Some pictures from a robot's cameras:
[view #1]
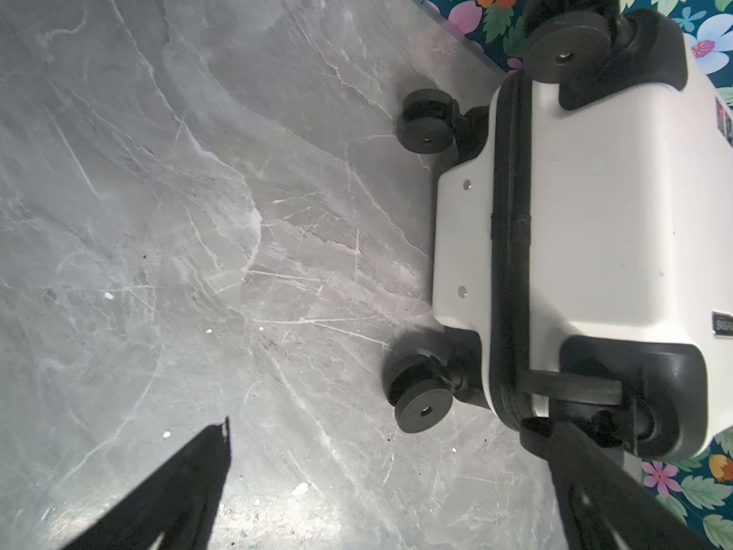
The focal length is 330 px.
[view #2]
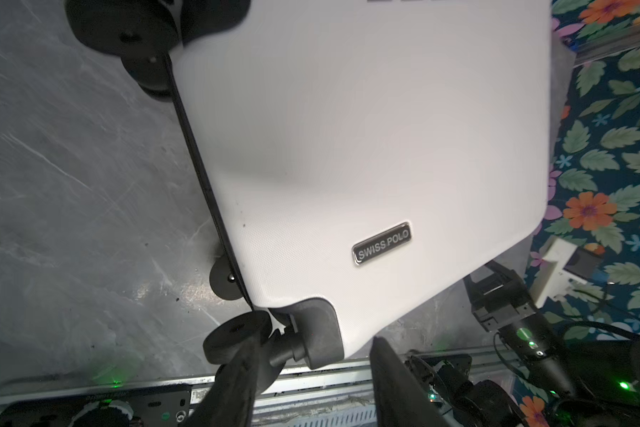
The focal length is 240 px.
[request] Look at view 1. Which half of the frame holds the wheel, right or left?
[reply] Right.
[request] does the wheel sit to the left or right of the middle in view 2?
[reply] Left.
